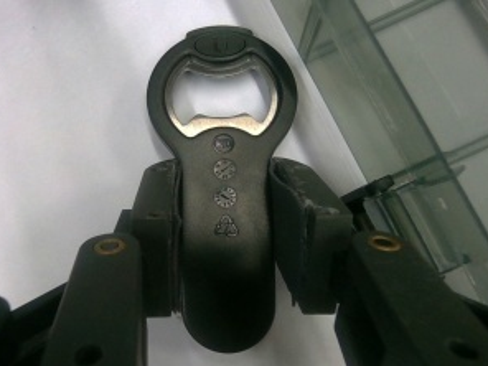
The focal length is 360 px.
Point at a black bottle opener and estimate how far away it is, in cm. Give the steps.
Location: (221, 147)
Edge pixels: (221, 27), (221, 350)
Apparent span = 350 − 27 = 323 px
Actual span ≈ 8.7 cm
Depth = focal length × actual span ÷ apparent span = 360 × 8.7 ÷ 323 = 9.7 cm
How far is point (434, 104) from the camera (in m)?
0.111
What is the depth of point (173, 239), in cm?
8.1
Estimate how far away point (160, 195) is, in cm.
8.3
